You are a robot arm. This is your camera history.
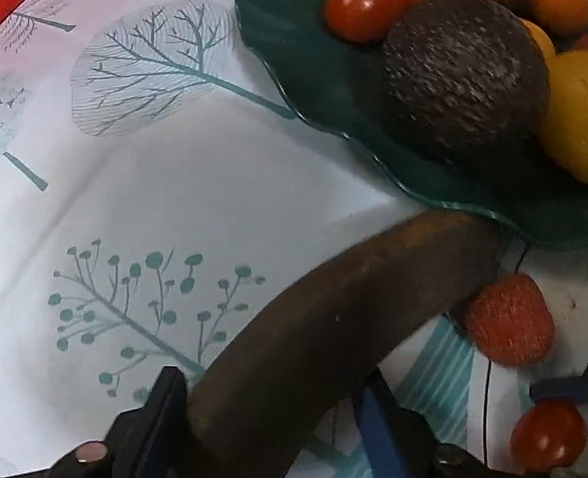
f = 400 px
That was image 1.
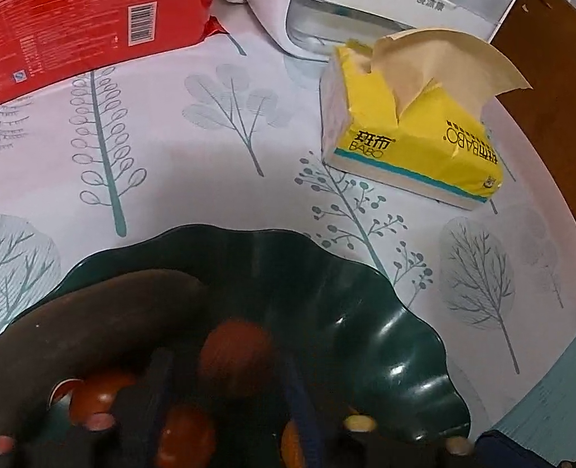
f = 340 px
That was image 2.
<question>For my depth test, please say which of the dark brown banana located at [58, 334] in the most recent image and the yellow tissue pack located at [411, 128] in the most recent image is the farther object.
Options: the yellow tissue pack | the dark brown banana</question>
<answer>the yellow tissue pack</answer>
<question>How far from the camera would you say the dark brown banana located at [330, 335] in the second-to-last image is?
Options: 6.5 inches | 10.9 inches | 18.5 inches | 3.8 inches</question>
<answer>3.8 inches</answer>
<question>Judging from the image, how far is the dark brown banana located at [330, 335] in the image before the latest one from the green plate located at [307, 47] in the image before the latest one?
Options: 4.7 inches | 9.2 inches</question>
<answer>4.7 inches</answer>
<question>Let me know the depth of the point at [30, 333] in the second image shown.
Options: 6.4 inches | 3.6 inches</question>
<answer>3.6 inches</answer>
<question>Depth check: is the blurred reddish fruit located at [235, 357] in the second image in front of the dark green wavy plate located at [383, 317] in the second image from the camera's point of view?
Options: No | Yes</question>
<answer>Yes</answer>
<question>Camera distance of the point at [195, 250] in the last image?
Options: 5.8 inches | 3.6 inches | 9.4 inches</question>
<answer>5.8 inches</answer>
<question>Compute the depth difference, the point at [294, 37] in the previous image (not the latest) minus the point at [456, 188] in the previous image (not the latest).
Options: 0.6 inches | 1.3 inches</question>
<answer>1.3 inches</answer>
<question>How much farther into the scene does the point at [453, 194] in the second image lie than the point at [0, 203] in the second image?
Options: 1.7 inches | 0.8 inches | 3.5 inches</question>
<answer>3.5 inches</answer>
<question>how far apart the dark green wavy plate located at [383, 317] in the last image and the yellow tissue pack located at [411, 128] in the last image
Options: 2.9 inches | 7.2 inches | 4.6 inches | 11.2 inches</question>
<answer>4.6 inches</answer>
